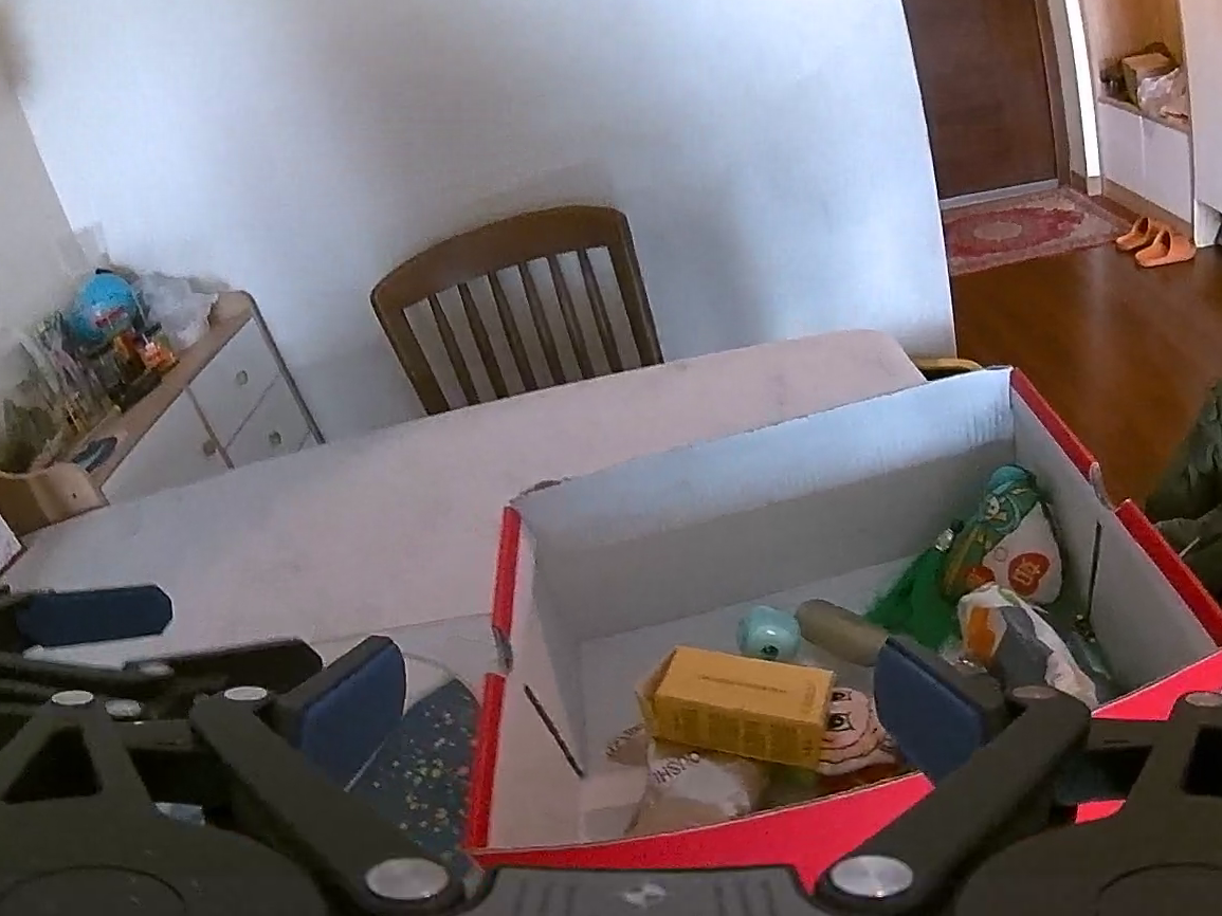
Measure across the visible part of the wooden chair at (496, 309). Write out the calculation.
Real size ≈ 44.0 cm
Edges: (385, 335), (641, 277)
Size in the image = sqrt((641 - 385)^2 + (335 - 277)^2) = 262 px
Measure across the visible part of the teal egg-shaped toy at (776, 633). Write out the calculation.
Real size ≈ 3.0 cm
Edges: (737, 629), (801, 637)
Size in the image = sqrt((801 - 737)^2 + (637 - 629)^2) = 64 px
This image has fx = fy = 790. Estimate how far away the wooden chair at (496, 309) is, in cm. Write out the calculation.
Distance from the camera = focal length * real size / size in the image = 790 * 44.0 / 262 = 132.7 cm
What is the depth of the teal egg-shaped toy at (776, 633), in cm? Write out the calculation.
Distance from the camera = focal length * real size / size in the image = 790 * 3.0 / 64 = 37.0 cm
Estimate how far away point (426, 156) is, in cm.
126.2
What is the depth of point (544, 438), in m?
0.675
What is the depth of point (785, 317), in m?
1.431
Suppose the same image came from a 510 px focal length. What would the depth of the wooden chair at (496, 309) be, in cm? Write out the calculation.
Distance from the camera = focal length * real size / size in the image = 510 * 44.0 / 262 = 85.6 cm
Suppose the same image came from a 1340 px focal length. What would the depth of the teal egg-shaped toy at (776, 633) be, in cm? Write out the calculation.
Distance from the camera = focal length * real size / size in the image = 1340 * 3.0 / 64 = 62.8 cm
